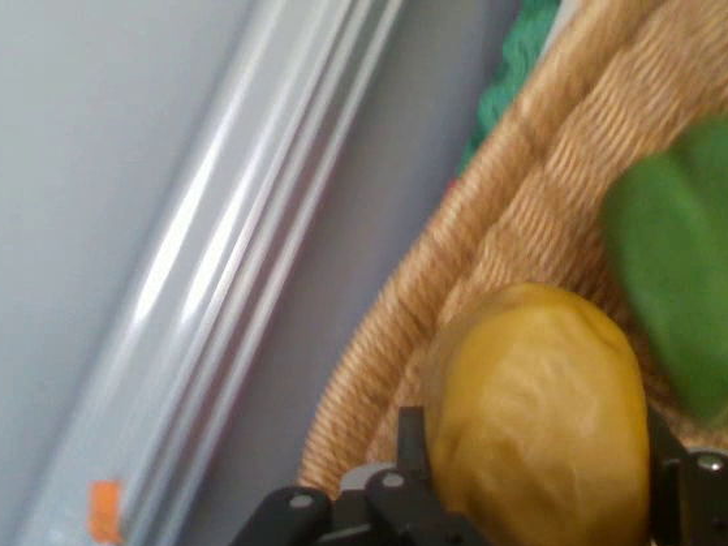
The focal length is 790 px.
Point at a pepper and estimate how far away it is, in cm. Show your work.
Pixel: (702, 293)
Edges: (698, 123), (698, 422)
Span in pixels = 422 - 123 = 299 px
Actual span ≈ 9.0 cm
Distance from the camera = focal length · actual span / span in pixels = 790 · 9.0 / 299 = 23.8 cm
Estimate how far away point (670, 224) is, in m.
0.229
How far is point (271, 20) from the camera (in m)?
0.413
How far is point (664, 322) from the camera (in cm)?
22.2
